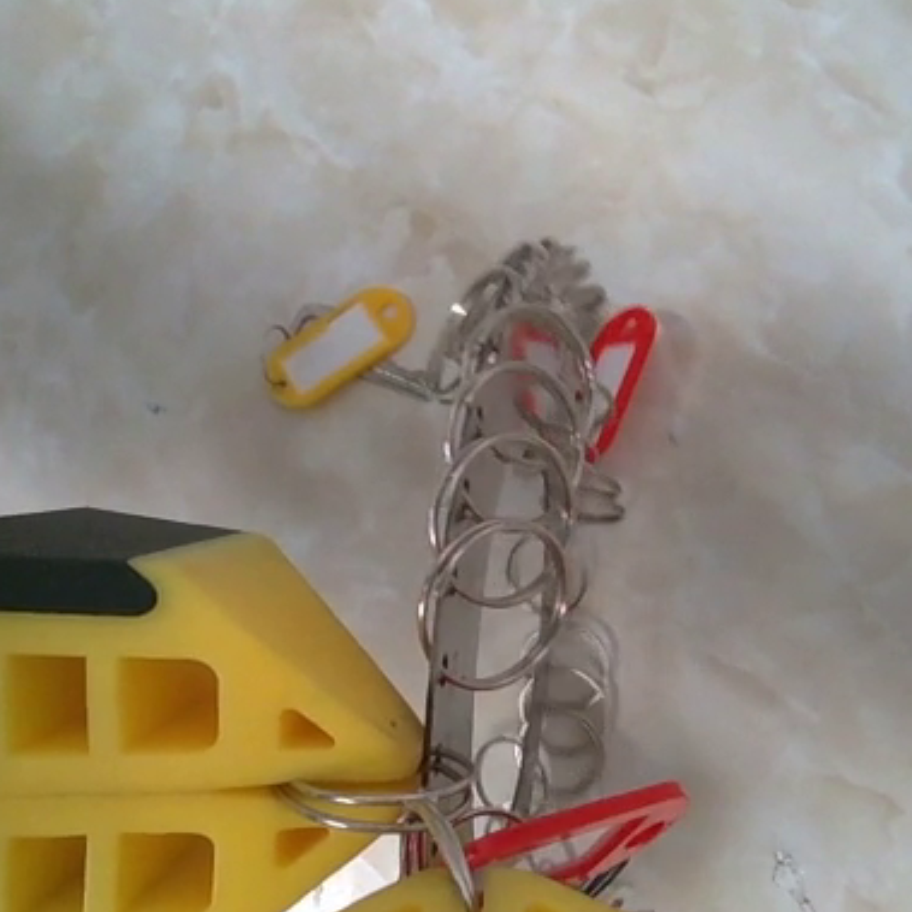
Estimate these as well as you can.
If the camera image is displayed rotated a half-turn, which side, left or right, would the yellow-tagged key seen at column 369, row 326 be on relative to the red-tagged key seen at column 622, row 350? -> Right
Looking at a transparency of this image from the side where it reads correctly, is the red-tagged key seen at column 622, row 350 to the left or right? -> Right
